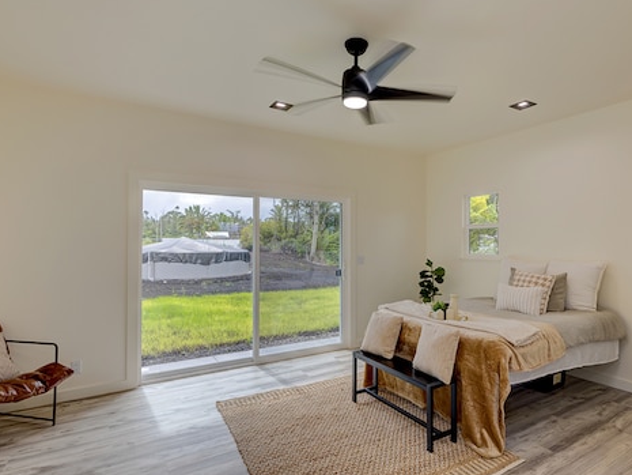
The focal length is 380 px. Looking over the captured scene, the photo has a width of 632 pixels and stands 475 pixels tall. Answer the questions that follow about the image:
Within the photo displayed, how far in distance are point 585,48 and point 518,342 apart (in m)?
2.07

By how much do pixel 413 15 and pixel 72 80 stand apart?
9.19 ft

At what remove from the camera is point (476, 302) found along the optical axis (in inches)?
159

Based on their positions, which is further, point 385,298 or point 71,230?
point 385,298

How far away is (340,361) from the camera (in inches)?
176

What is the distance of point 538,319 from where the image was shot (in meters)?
3.06

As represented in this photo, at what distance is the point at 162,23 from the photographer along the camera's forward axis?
8.37 feet

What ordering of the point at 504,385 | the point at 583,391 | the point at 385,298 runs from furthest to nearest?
the point at 385,298, the point at 583,391, the point at 504,385

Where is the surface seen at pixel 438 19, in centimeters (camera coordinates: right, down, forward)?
(75, -131, 232)

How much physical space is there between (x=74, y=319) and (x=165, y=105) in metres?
2.14

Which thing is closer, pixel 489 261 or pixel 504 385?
pixel 504 385

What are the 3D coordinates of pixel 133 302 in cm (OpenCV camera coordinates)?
(-173, 64, 389)

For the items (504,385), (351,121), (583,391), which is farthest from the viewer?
(351,121)

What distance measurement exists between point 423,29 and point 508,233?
289cm

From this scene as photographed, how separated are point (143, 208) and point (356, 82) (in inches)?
104

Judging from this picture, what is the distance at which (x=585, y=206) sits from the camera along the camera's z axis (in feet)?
12.0

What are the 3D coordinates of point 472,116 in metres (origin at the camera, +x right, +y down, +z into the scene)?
(1.66, -1.27, 3.94)

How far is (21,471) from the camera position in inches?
97.8

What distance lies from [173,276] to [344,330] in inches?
87.0

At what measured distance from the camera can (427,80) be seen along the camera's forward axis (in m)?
3.15

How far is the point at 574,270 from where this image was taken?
3531mm

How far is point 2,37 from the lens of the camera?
282 cm

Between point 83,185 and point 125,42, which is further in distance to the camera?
point 83,185
